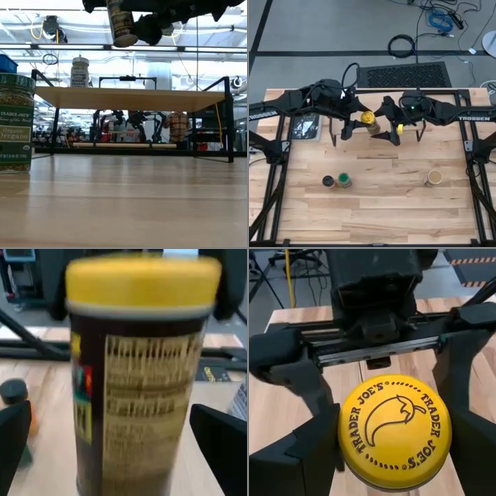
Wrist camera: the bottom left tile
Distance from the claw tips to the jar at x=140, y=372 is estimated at 48mm.
